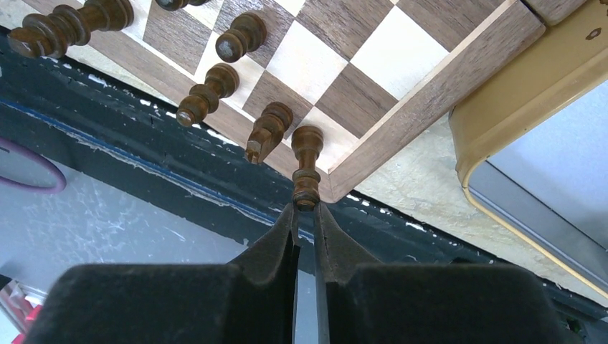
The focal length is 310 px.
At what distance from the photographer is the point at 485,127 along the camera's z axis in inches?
5.17

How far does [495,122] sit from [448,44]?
0.038m

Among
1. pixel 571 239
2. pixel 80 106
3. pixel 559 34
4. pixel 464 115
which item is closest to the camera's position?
pixel 559 34

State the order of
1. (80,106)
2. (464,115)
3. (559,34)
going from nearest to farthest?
(559,34)
(464,115)
(80,106)

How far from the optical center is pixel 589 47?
0.108 m

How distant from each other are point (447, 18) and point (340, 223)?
16.5 cm

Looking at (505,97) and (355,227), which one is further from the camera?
(355,227)

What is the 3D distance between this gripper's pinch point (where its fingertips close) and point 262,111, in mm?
62

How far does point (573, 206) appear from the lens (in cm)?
19.0

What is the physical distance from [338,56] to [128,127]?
0.179 meters

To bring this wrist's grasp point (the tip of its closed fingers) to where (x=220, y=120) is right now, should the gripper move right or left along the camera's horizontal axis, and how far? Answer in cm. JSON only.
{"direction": "left", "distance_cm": 5.1}

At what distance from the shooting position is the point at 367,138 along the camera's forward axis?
16.8cm

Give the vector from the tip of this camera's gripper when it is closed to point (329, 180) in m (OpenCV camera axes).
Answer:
(0.014, -0.013, 0.045)

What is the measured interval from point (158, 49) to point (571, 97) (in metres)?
0.182

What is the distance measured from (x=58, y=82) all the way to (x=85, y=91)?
2.1 cm

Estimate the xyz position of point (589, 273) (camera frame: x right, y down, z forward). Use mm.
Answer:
(148, 51, 163)

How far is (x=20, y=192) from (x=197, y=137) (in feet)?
0.836

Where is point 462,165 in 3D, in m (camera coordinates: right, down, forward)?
(0.066, -0.005, 0.134)

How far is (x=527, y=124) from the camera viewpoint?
112 mm

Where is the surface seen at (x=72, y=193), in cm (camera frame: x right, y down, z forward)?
(-23.8, 1.7, 30.9)

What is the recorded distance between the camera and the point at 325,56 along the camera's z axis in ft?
0.475

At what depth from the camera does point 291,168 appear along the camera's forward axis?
0.640 ft

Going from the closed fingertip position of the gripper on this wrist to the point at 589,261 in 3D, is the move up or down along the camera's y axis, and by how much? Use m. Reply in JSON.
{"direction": "down", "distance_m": 0.034}

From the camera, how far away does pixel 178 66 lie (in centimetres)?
16.7

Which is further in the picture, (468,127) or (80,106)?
(80,106)

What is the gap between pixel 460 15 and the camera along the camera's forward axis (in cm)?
12.1

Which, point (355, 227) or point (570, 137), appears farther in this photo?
point (355, 227)
